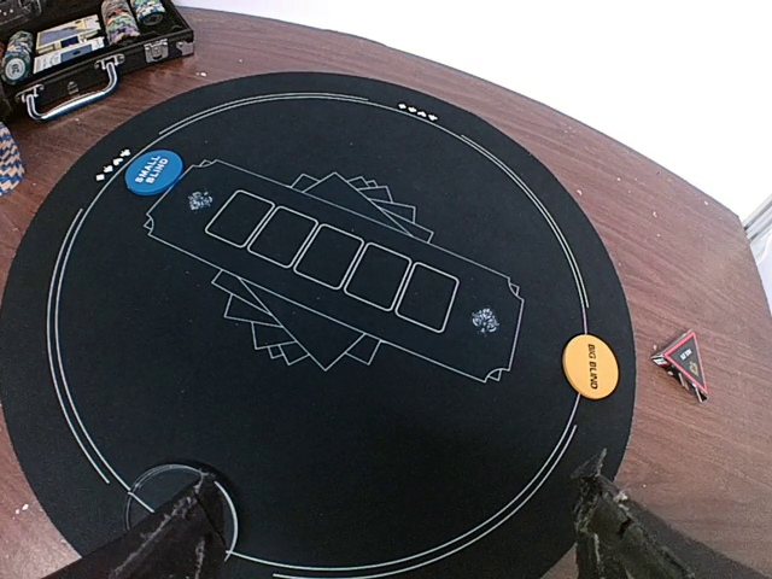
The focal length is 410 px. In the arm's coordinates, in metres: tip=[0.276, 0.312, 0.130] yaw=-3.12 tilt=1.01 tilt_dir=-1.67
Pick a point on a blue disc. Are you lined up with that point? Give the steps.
Blue disc: at (157, 169)
Spot straight below the gripper: (356, 516)
Gap right in the picture ~ -0.169 m
Gap up in the picture ~ 0.227 m
Picture right, in the arm's axes = (cos(yaw), sin(yaw)) = (cos(-3.12), sin(-3.12)) = (-1.000, -0.022)
Picture up, in the arm's axes = (-sin(yaw), cos(yaw)) = (0.022, -1.000)
Move = gap right * picture right + gap up * picture up = -0.169 * (-1.000, -0.022) + 0.227 * (0.022, -1.000) = (0.174, -0.223) m
New position = tip + move = (0.276, 0.312) + (0.174, -0.223) = (0.450, 0.089) m
Length of the move = sqrt(0.174**2 + (-0.223)**2) = 0.283 m
Lined up (within 0.02 m)? 0.283 >= 0.02, so no
